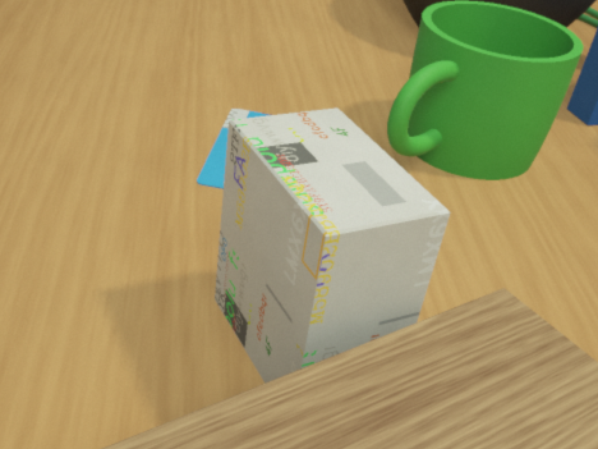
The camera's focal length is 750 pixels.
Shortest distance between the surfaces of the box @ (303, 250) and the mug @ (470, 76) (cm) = 8.6
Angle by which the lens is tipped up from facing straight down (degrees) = 56
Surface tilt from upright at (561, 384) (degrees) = 90
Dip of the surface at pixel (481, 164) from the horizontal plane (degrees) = 82
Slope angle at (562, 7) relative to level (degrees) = 69
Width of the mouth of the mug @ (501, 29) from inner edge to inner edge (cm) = 7.4
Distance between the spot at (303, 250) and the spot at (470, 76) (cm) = 19.4
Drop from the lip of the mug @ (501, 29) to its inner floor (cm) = 6.6
